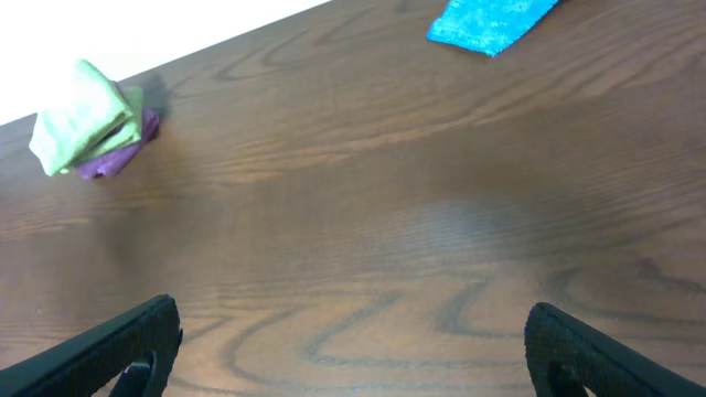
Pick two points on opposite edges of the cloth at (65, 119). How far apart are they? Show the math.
Actual size ≈ 16.8 cm
Endpoints: (30, 147), (111, 83)
Apparent size = √((111 - 30)² + (147 - 83)²) = 103 px
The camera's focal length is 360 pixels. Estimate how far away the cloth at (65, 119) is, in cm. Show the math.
Distance = focal length × actual size / apparent size = 360 × 16.8 / 103 = 58.7 cm
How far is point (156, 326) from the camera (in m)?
0.085
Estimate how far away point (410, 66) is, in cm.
48.8
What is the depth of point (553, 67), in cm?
41.2
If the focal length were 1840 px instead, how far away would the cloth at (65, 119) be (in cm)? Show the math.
Distance = focal length × actual size / apparent size = 1840 × 16.8 / 103 = 300.1 cm
